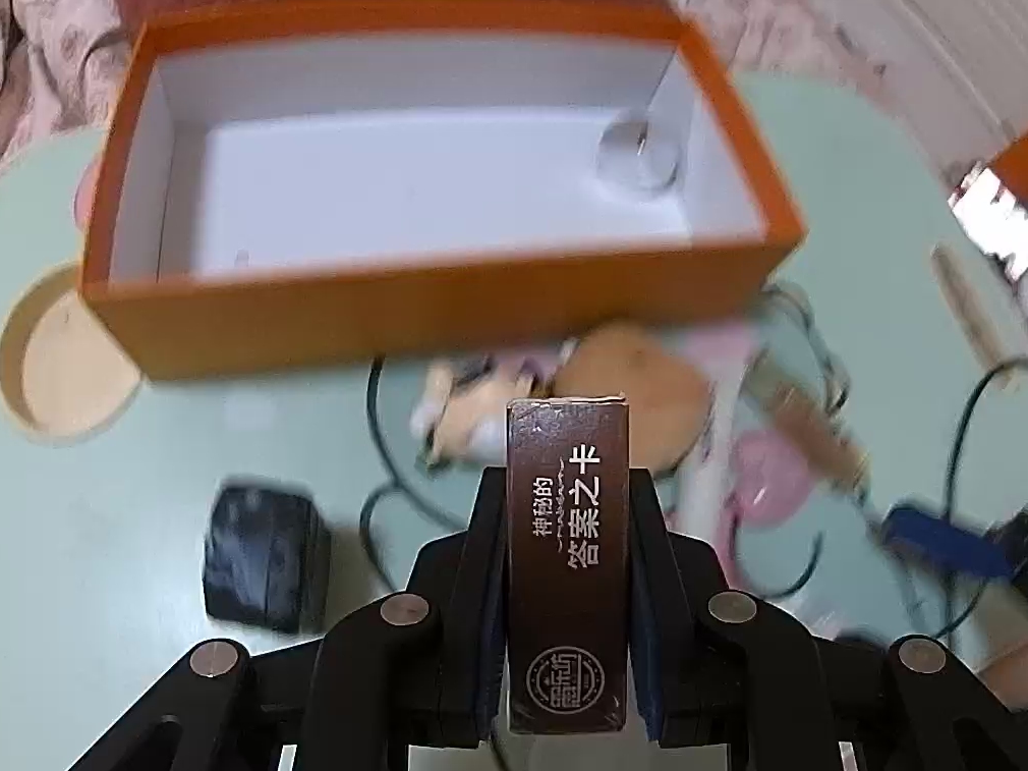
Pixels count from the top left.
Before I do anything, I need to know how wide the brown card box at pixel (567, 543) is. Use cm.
1.9 centimetres

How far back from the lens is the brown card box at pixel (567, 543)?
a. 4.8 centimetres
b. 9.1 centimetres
b

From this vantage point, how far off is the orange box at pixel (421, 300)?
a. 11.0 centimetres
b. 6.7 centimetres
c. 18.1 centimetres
c

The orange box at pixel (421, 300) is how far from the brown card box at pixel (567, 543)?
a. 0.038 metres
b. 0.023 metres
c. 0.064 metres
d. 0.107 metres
d

